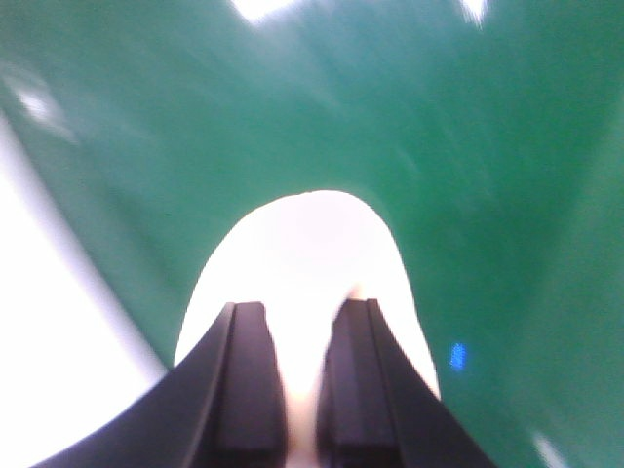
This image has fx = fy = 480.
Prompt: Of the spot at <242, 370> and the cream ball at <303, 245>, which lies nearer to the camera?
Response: The spot at <242, 370>.

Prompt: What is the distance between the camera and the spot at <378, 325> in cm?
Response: 10.0 centimetres.

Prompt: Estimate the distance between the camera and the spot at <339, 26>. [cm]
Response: 24.1 centimetres.

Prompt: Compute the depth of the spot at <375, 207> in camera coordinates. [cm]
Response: 24.9 centimetres.

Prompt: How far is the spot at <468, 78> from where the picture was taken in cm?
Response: 24.0 centimetres.

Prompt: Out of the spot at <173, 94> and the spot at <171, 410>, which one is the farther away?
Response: The spot at <173, 94>.

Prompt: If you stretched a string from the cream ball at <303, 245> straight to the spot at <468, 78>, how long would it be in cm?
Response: 16.3 centimetres.

